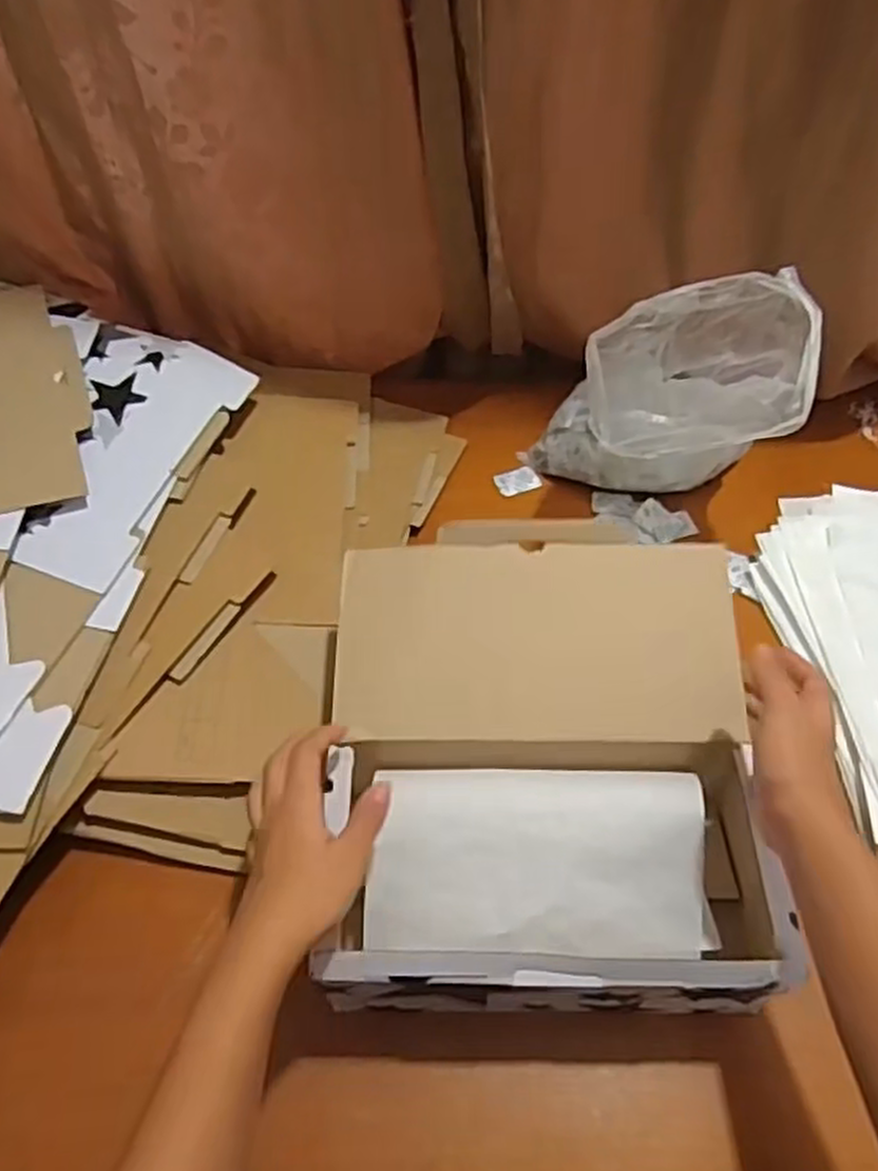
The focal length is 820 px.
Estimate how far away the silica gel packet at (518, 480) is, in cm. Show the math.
Edges: (496, 489), (539, 475)
Actual size ≈ 4.4 cm
Size in the image = √((539 − 496)² + (489 − 475)²) = 45 px
Depth = focal length × actual size ÷ size in the image = 820 × 4.4 ÷ 45 = 80.2 cm
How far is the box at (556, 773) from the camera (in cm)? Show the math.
Edges: (309, 959), (806, 959)
Actual size ≈ 34.1 cm
Size in the image = 806 − 309 = 497 px
Depth = focal length × actual size ÷ size in the image = 820 × 34.1 ÷ 497 = 56.3 cm
